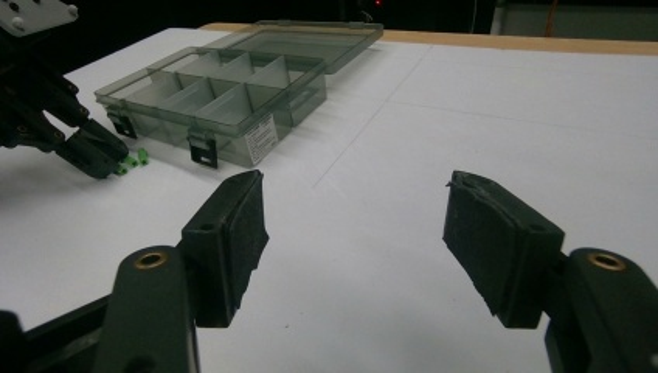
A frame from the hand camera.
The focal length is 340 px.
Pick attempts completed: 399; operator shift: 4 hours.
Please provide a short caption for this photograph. Robot grippers near an open compartment box
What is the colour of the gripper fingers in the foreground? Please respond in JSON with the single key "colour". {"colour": "black"}
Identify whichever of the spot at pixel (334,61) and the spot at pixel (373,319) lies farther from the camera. The spot at pixel (334,61)
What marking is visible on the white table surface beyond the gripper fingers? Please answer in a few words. Faint thin straight lines
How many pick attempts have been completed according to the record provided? According to the record, 399 pick attempts have been completed.
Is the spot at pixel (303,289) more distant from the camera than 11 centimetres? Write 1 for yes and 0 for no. 1
